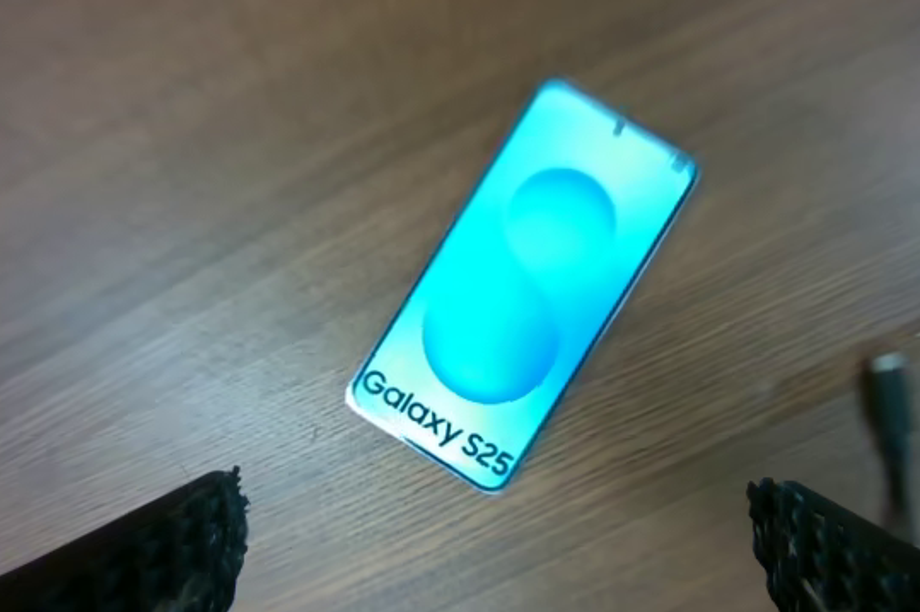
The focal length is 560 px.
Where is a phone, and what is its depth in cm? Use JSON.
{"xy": [538, 261], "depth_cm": 20.6}
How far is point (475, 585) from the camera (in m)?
0.213
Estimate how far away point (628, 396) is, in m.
0.212
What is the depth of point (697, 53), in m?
0.212
